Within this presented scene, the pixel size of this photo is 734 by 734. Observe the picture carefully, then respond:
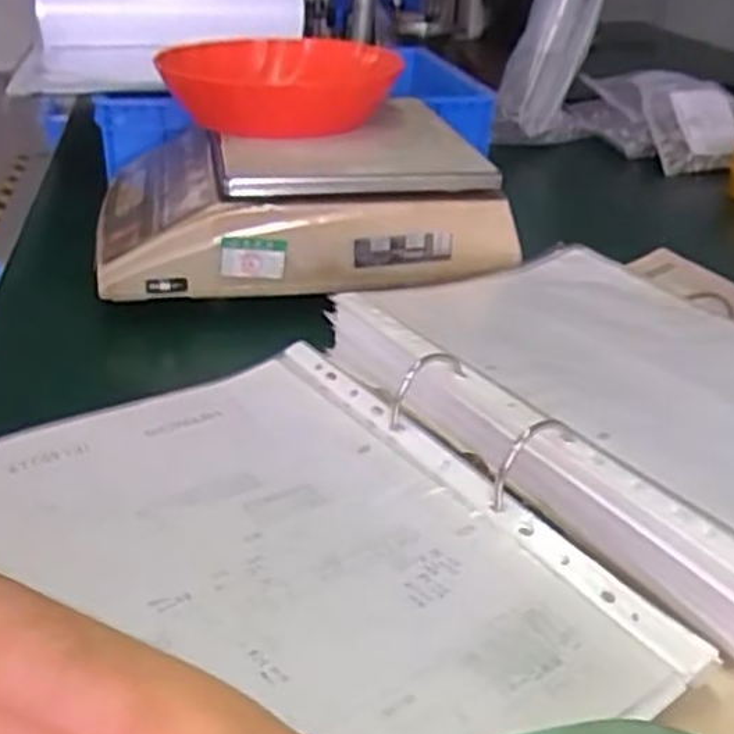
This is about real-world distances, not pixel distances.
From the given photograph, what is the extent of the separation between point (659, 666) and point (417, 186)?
15.07 inches

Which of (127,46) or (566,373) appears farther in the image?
(127,46)

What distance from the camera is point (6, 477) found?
43.2cm

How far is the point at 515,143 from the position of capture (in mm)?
1063

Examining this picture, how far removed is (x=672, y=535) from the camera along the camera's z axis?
1.277ft

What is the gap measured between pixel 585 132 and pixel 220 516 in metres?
0.82

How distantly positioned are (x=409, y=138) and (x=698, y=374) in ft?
0.98

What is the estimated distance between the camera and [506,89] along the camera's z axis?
1138 mm

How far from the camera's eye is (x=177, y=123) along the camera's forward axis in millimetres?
778

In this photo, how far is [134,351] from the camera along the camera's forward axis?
2.128ft

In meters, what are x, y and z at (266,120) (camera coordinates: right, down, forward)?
(-0.077, -0.188, 0.658)

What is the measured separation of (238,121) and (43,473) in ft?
1.11

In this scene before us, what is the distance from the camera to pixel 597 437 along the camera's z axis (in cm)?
44.8

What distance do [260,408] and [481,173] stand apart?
0.26m

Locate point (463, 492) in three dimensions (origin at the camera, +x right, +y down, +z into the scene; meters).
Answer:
(0.048, 0.063, 0.441)

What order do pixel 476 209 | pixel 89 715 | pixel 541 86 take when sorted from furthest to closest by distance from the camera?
1. pixel 541 86
2. pixel 476 209
3. pixel 89 715

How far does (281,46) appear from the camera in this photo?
2.581 ft

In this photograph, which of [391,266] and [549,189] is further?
[549,189]

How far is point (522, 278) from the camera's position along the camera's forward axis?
644 millimetres

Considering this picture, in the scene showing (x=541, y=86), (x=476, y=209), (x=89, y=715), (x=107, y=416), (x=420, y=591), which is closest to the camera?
(x=89, y=715)

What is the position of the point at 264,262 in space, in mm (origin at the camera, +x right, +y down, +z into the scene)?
(-73, -75, 620)

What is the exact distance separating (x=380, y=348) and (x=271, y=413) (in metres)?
0.08

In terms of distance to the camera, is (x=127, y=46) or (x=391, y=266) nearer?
(x=391, y=266)
